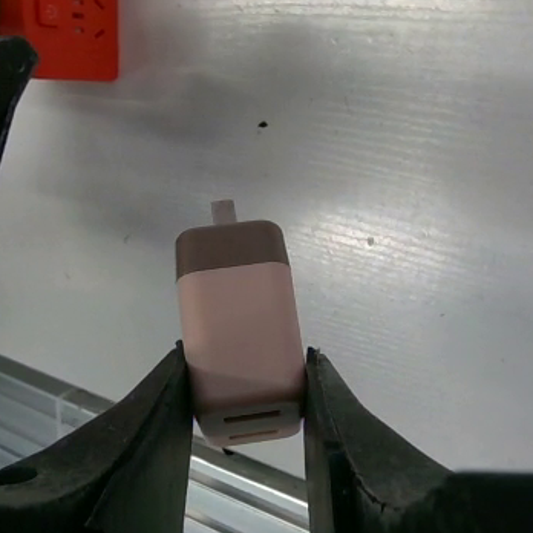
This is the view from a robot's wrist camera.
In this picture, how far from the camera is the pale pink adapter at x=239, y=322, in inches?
5.2 in

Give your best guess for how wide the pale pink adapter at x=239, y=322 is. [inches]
1.0 in

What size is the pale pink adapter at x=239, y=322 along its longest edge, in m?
0.065 m

